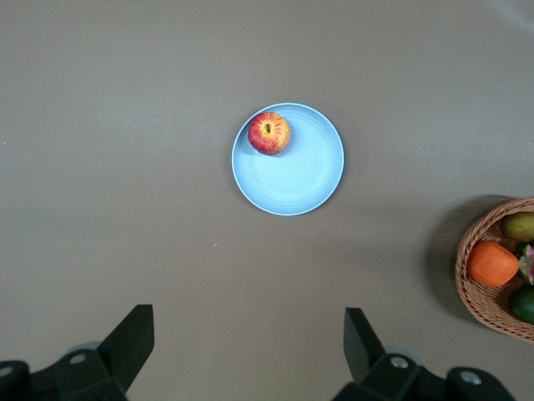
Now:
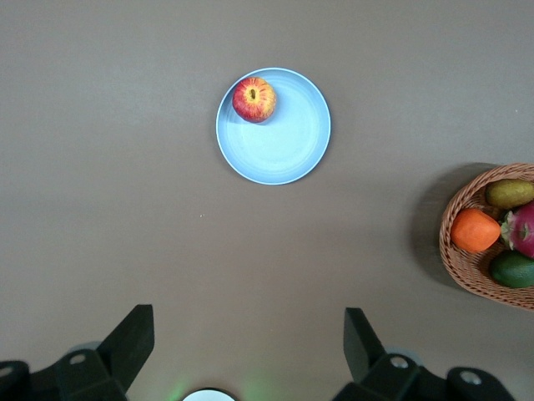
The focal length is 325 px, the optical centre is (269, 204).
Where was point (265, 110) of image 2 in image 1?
[280, 144]
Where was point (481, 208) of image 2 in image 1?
[498, 241]
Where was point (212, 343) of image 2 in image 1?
[223, 374]
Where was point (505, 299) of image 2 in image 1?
[527, 336]
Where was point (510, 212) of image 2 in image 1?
[528, 246]
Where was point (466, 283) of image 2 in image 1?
[485, 318]
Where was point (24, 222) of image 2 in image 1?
[44, 248]
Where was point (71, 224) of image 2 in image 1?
[88, 251]
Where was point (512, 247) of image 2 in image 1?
[532, 282]
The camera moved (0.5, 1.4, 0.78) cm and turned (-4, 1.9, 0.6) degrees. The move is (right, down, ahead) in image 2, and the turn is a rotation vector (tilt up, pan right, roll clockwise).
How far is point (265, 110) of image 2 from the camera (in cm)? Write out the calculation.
Match in image 1: (280, 144)
Lens distortion: small
Corrected for the turn = (280, 144) rotated by (4, -1.9, -0.6) degrees = (269, 120)
Parallax in y = 120 − 110 = 10 px
Pixels from centre = 120 − 204 = -84 px
Depth = (focal length × move down − pixels from centre × move ahead) ÷ parallax = (325 × 1.4 − (-84) × 0.78) ÷ 10 = (455 − (-65.52)) ÷ 10 = 520.52 ÷ 10 = 52.1 cm
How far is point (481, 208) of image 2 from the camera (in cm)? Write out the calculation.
Match in image 1: (498, 241)
Lens distortion: small
Corrected for the turn = (498, 241) rotated by (4, -1.9, -0.6) degrees = (481, 215)
Parallax in y = 215 − 208 = 7 px, too small to triangulate
Estimated depth ≈ 58.6 cm
